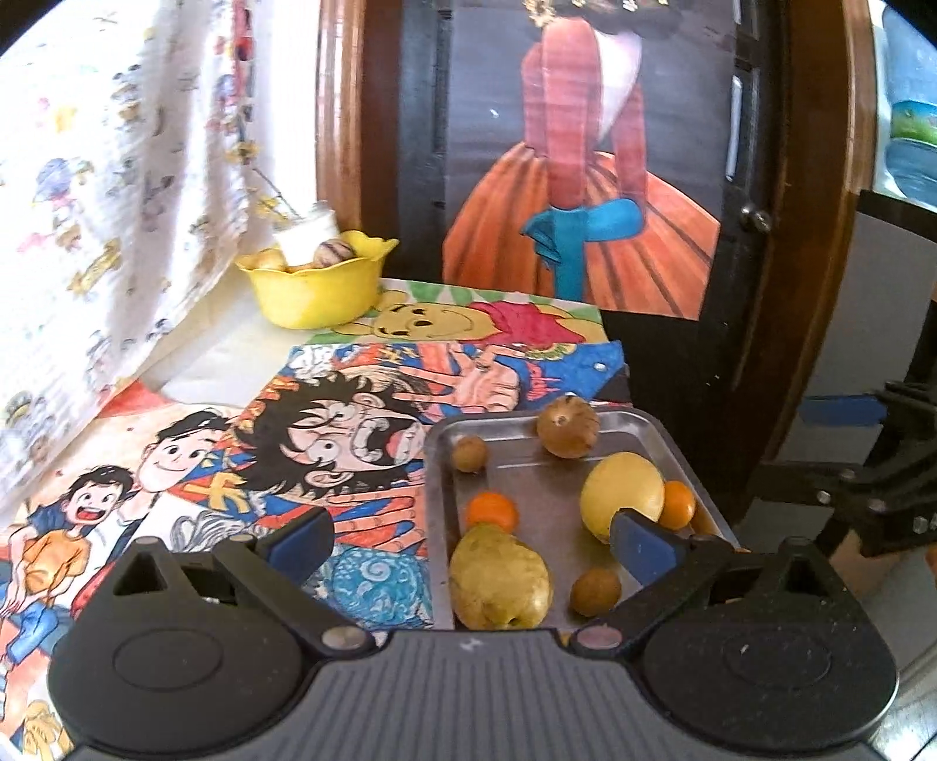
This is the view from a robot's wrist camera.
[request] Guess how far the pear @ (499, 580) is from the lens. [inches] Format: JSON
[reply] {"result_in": 7.6}
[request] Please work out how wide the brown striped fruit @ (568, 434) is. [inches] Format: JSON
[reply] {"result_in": 1.9}
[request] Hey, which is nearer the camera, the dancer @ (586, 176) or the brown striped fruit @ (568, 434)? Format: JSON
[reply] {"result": "brown striped fruit"}
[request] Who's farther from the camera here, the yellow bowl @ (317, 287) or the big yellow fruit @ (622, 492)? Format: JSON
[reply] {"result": "yellow bowl"}
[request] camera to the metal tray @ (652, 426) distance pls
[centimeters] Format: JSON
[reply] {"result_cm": 35.6}
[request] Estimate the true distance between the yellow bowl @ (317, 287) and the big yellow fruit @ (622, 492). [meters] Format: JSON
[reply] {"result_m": 0.407}
